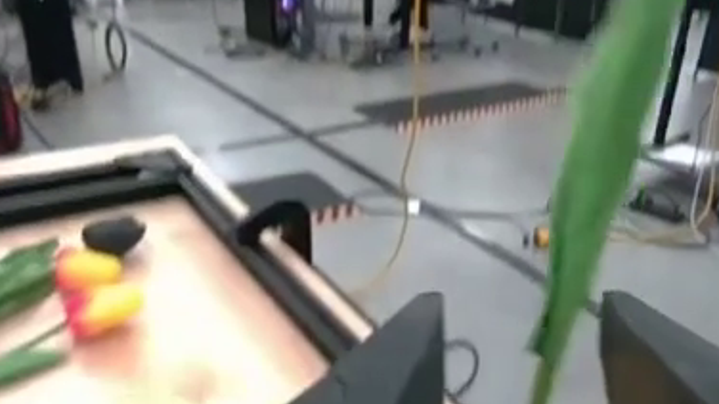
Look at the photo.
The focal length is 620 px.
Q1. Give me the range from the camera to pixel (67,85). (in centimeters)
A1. Estimated at 392.5 cm.

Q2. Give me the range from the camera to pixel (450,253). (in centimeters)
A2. Estimated at 229.3 cm.

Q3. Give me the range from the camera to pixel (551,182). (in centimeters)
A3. Estimated at 290.8 cm.

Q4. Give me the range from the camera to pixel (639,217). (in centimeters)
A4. Estimated at 257.5 cm.

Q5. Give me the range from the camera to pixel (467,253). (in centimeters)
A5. Estimated at 229.2 cm.

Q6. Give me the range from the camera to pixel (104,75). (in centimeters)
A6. Estimated at 437.3 cm.

